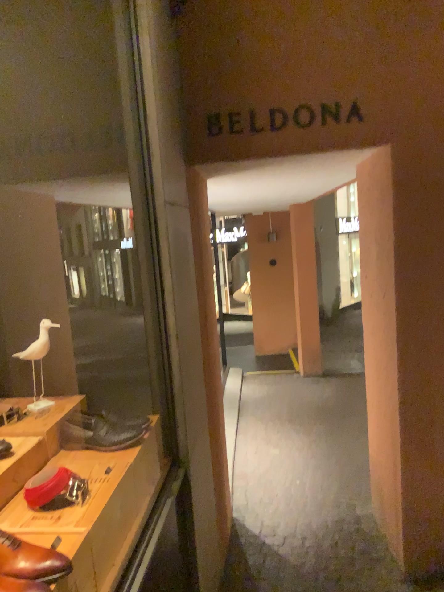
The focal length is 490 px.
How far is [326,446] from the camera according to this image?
4.29 meters

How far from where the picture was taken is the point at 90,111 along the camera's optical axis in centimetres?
176

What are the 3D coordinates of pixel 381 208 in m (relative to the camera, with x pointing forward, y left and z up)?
(2.51, -0.82, 0.41)

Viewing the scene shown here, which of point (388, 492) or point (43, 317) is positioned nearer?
point (43, 317)

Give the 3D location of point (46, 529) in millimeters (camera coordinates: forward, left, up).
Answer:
(1156, 411, -564)

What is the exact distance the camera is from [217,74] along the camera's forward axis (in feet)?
7.25

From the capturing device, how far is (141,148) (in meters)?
1.75

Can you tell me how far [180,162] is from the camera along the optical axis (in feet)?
7.12

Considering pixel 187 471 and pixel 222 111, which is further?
pixel 222 111

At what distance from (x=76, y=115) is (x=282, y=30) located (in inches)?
40.6

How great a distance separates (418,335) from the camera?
7.31 ft

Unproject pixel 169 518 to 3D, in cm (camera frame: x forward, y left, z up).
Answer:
(175, 19, -81)

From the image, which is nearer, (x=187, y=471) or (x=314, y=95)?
(x=187, y=471)

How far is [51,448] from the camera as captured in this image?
1546 millimetres

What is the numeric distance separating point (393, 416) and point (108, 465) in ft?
5.00

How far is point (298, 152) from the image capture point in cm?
229

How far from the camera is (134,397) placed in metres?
1.88

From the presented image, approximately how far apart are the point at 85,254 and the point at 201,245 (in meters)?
0.71

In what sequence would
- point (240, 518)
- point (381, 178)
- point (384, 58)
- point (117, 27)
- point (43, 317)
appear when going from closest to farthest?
point (117, 27), point (43, 317), point (384, 58), point (381, 178), point (240, 518)

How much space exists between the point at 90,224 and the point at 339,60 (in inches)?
52.1

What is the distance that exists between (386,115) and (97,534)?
1.98 m

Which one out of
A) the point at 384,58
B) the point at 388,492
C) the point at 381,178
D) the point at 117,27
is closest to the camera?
the point at 117,27

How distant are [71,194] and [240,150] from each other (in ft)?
2.75
